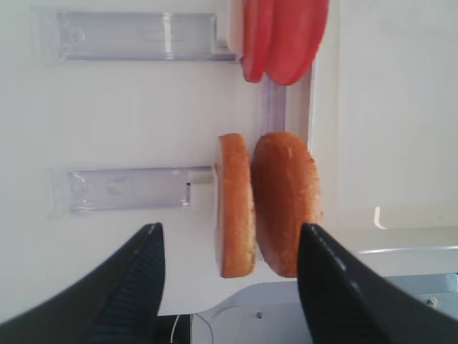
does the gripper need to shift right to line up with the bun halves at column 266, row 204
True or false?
True
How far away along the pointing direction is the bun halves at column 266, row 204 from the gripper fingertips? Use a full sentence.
Projected onto the approach axis, the distance from the fingertips to the bun halves at column 266, row 204 comes to 0.100 m.
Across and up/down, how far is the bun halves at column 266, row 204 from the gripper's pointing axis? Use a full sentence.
To center the bun halves at column 266, row 204 on the tool axis, the gripper moves 0.024 m to the right and 0.043 m down.
